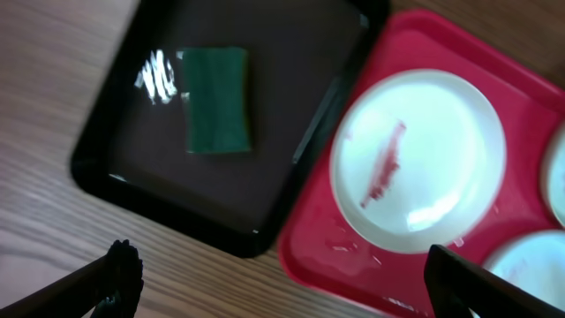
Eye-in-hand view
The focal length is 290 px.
The point at (549, 291) further away than the point at (36, 218)? Answer yes or no. Answer: yes
Depth of the point at (502, 20) from the viewer? Answer: 11.6 in
What distance is the point at (544, 31) from the camera at? Answer: 11.9 in
Given 8 in, is the point at (497, 172) nearer the camera than that? Answer yes or no. Answer: no
how far away is the point at (502, 20) from the point at (531, 217) Answer: 8.9 in
